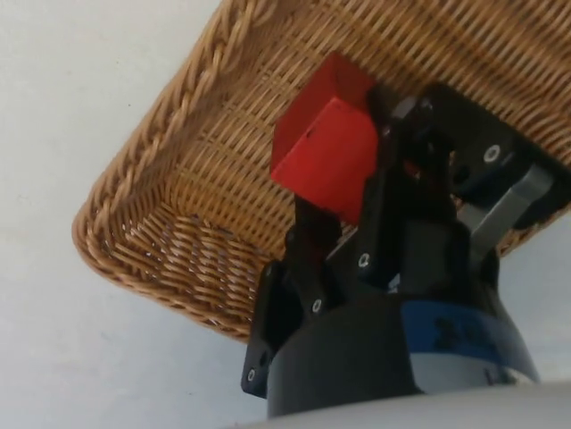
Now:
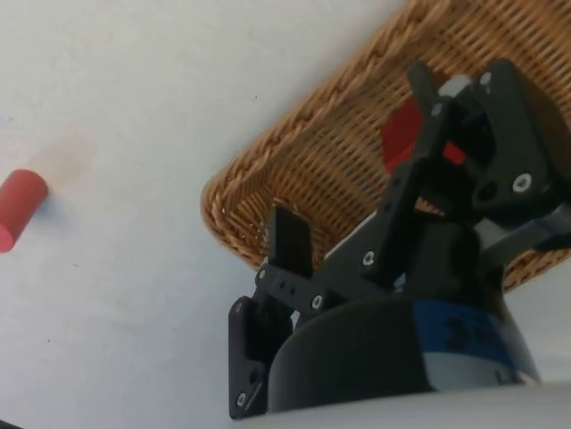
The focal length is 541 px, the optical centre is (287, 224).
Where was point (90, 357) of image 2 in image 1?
[41, 402]
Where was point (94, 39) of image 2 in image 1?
out of view
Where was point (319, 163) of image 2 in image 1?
[218, 171]
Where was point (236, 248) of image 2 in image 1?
[131, 286]
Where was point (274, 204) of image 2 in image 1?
[178, 224]
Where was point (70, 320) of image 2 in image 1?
[8, 368]
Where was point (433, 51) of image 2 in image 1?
[312, 25]
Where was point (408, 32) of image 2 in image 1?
[248, 10]
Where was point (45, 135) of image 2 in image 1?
out of view
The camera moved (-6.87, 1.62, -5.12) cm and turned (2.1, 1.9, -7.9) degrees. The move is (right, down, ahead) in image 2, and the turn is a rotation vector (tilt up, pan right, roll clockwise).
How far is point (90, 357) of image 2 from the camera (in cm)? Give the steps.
In image 1: (41, 402)
Lens distortion: small
Corrected for the turn = (41, 402) rotated by (-2.1, -1.9, 7.9) degrees = (-8, 389)
Disparity in x = -8 - 90 = -98 px
Pixels from centre = -8 - 287 = -295 px
Depth = (focal length · move right - pixels from centre · move ahead) / disparity = (541 · (-6.87) - (-295) · (-5.12)) / (-98) = (-3716.67 - 1510.4) / (-98) = -5227.07 / (-98) = 53.3 cm
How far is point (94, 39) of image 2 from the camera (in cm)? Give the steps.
In image 1: out of view, so can't triangulate
Estimated depth ≈ 33.6 cm
